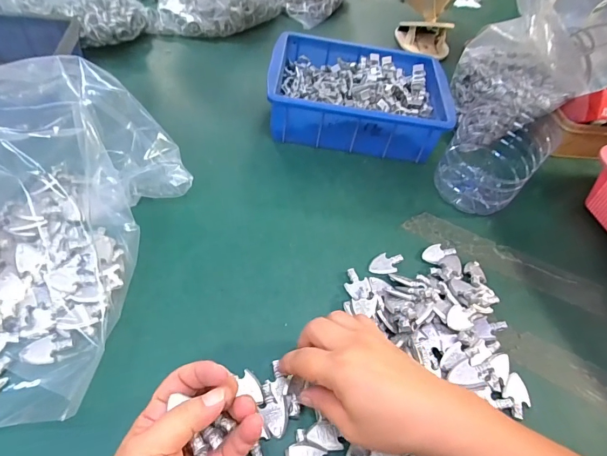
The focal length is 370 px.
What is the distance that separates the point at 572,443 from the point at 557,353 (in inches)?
3.25

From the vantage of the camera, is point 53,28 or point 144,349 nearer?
point 144,349

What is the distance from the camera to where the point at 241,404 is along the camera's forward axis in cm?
24.1

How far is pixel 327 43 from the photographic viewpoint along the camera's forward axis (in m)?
0.564

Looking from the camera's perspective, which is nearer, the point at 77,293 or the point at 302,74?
the point at 77,293

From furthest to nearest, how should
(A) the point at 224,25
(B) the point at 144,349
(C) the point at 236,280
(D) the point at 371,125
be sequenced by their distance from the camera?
(A) the point at 224,25 → (D) the point at 371,125 → (C) the point at 236,280 → (B) the point at 144,349

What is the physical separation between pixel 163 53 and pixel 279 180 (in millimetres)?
340

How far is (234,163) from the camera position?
18.73 inches

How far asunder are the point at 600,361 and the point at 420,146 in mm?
308

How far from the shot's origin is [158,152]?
1.406 ft

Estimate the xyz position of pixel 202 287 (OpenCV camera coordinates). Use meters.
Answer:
(-0.099, 0.058, 0.367)

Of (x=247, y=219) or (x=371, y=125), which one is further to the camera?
(x=371, y=125)

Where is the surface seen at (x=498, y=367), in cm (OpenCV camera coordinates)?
(18.0, 12.8, 34.5)

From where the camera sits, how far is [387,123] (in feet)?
1.567

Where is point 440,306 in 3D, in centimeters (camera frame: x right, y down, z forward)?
(13.3, 7.6, 36.3)

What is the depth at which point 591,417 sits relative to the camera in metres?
0.340

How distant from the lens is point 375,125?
1.586ft

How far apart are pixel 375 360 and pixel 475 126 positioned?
1.412ft

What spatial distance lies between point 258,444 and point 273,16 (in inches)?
27.32

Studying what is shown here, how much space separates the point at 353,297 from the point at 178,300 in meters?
0.170

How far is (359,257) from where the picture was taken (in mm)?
413

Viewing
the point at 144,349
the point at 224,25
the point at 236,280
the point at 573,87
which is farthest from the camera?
the point at 224,25

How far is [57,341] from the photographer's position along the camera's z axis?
12.27 inches
